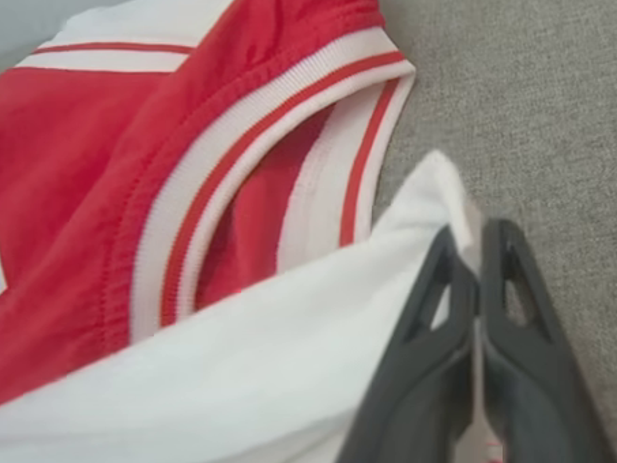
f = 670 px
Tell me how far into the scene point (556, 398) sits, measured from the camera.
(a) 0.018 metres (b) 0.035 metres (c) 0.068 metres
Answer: c
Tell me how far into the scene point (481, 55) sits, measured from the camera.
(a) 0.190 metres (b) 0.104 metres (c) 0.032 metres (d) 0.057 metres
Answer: a
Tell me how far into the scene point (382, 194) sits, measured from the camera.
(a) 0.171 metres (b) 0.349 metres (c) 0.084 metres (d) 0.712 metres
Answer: a
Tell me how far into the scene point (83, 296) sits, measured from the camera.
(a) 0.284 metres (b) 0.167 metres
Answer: b
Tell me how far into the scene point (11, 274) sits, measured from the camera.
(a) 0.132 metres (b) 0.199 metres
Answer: b
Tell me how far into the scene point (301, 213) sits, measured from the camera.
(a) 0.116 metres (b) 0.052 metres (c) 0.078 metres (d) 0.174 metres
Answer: d
